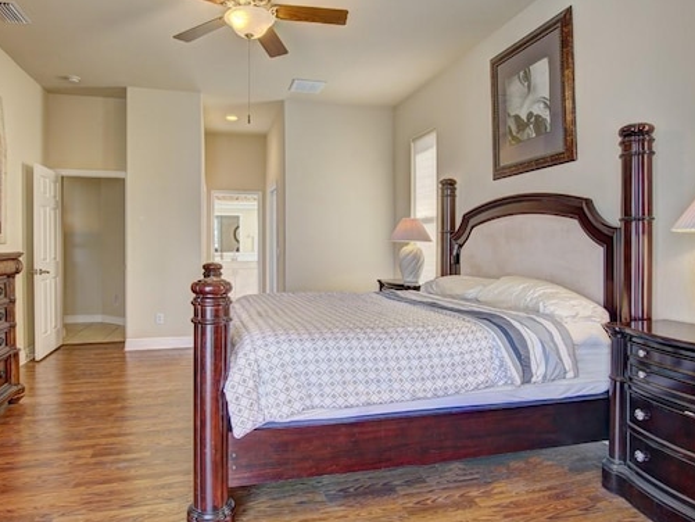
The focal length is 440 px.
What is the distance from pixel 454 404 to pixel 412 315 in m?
0.53

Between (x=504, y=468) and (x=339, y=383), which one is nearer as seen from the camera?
(x=339, y=383)

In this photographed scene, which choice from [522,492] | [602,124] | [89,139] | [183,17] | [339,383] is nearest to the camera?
[339,383]

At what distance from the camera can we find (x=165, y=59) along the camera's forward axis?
397cm

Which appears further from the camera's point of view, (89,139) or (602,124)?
(89,139)

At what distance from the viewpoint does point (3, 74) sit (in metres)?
3.77

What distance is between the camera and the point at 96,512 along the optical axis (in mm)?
1892

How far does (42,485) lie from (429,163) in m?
4.25

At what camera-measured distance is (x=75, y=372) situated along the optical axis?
13.0 ft

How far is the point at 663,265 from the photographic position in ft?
7.59

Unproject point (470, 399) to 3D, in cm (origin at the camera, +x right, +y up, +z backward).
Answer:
(56, -63, -206)

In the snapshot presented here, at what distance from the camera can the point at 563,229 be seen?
2.88m

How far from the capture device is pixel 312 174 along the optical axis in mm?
5323

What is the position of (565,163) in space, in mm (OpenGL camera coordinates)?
(1420, 644, -2951)

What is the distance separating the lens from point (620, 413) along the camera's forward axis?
2.14 m

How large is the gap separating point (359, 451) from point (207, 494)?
2.09 feet

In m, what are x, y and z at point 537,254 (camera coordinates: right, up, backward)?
(1.29, 0.05, -3.09)

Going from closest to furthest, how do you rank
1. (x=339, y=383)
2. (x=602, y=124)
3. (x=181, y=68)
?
1. (x=339, y=383)
2. (x=602, y=124)
3. (x=181, y=68)

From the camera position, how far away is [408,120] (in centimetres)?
523

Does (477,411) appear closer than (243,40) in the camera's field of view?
Yes

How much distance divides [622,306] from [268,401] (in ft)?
6.13

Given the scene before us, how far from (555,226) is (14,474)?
3.40m

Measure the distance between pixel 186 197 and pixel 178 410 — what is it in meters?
2.71
